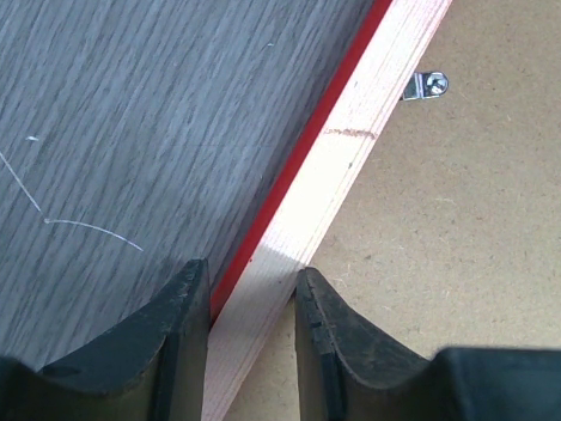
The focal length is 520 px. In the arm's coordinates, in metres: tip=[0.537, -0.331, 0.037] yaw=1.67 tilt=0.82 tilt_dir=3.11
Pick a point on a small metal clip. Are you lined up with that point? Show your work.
Small metal clip: pixel (427, 85)
Spot straight below the gripper: (247, 271)
Offset right in the picture ~ 0.053 m
Offset up in the picture ~ 0.054 m
Picture right, in the arm's axes = (cos(yaw), sin(yaw)) = (cos(1.67), sin(1.67)) = (-0.099, 0.995)
Picture up, in the arm's axes = (-sin(yaw), cos(yaw)) = (-0.995, -0.099)
Move = offset right * picture right + offset up * picture up = 0.053 * (-0.099, 0.995) + 0.054 * (-0.995, -0.099) = (-0.059, 0.047) m
Target = tip + move = (0.537, -0.331) + (-0.059, 0.047) = (0.478, -0.284) m
Distance to move = sqrt((-0.059)**2 + 0.047**2) = 0.075 m
Lined up (within 0.02 m)? 0.075 >= 0.02, so no
